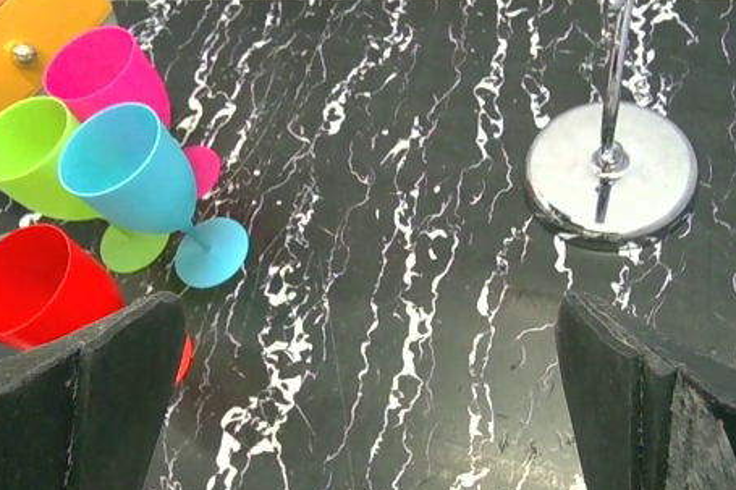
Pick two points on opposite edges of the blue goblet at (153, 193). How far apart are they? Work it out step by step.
True size ≈ 18.2 cm
Endpoints: (84, 123), (233, 273)
Size in the image = sqrt((233 - 84)^2 + (273 - 123)^2) = 211 px
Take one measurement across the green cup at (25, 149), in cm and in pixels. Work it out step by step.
True size ≈ 9.0 cm
Endpoints: (15, 104), (40, 212)
Size in the image = sqrt((40 - 15)^2 + (212 - 104)^2) = 111 px
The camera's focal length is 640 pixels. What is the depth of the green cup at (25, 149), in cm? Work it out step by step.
Distance from the camera = focal length * true size / size in the image = 640 * 9.0 / 111 = 51.9 cm
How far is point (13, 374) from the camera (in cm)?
9.0
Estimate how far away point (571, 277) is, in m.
0.52
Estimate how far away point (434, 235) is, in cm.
56.4
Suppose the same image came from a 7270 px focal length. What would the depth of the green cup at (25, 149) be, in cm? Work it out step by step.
Distance from the camera = focal length * true size / size in the image = 7270 * 9.0 / 111 = 589.5 cm
